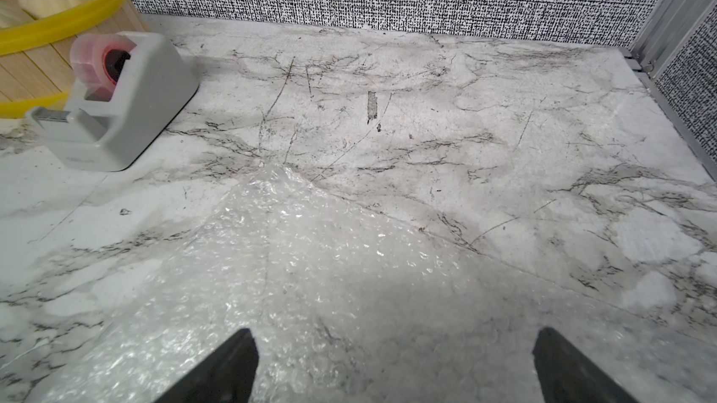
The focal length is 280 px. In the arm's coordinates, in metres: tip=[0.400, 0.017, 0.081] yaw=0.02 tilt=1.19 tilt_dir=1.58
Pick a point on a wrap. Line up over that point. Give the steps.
Wrap: pixel (329, 275)
Where the gripper would land: (393, 385)
Error right in the picture ≈ -0.041 m
Error up in the picture ≈ 0.054 m
Picture right, in the arm's axes = (cos(yaw), sin(yaw)) = (cos(0.02), sin(0.02)) = (1.000, 0.020)
Picture up, in the arm's axes = (-sin(yaw), cos(yaw)) = (-0.020, 1.000)
Move = error right × picture right + error up × picture up = -0.041 × (1.000, 0.020) + 0.054 × (-0.020, 1.000) = (-0.042, 0.053) m
Target = tip + move = (0.400, 0.017) + (-0.042, 0.053) = (0.358, 0.070) m
Length of the move = √((-0.042)² + 0.053²) = 0.068 m
Lined up to begin with (within 0.02 m)? 0.068 ≥ 0.02, so no
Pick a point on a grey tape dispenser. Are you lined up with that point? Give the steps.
Grey tape dispenser: pixel (127, 108)
Where the gripper would land: (393, 385)
Error right in the picture ≈ -0.206 m
Error up in the picture ≈ 0.158 m
Picture right, in the arm's axes = (cos(yaw), sin(yaw)) = (cos(0.02), sin(0.02)) = (1.000, 0.020)
Picture up, in the arm's axes = (-sin(yaw), cos(yaw)) = (-0.020, 1.000)
Move = error right × picture right + error up × picture up = -0.206 × (1.000, 0.020) + 0.158 × (-0.020, 1.000) = (-0.209, 0.154) m
Target = tip + move = (0.400, 0.017) + (-0.209, 0.154) = (0.191, 0.171) m
Length of the move = √((-0.209)² + 0.154²) = 0.260 m
Lined up (within 0.02 m)? 0.260 ≥ 0.02, so no
